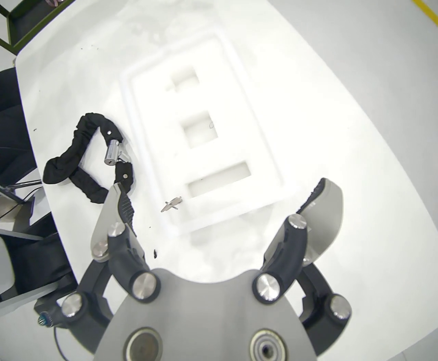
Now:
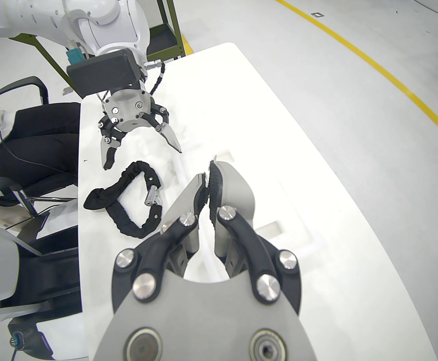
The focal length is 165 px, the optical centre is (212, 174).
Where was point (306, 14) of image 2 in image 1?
out of view
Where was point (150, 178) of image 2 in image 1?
[109, 132]
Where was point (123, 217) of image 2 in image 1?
[90, 185]
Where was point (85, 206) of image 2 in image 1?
[44, 181]
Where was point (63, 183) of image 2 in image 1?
[33, 163]
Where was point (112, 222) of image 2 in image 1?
[80, 192]
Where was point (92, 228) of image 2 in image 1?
[64, 203]
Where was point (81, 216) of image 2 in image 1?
[50, 192]
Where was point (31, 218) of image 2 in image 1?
[19, 206]
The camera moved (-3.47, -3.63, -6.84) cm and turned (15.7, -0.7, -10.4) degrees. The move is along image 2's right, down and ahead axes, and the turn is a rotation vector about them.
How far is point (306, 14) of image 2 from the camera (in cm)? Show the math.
In image 1: out of view, so can't triangulate
Depth ≈ 169.3 cm
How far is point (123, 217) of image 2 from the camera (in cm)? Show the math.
In image 1: (90, 185)
Lens distortion: small
Corrected for the turn = (90, 185) rotated by (-15.7, 0.7, 10.4) degrees = (84, 208)
Parallax in x = 84 − 123 = -39 px
Pixels from centre = 84 − 212 = -128 px
Depth = (focal length × move right − pixels from centre × move ahead) / parallax = (165 × (-3.47) − (-128) × (-6.84)) / (-39) = (-572.55 − 875.52) / (-39) = -1448.07 / (-39) = 37.1 cm
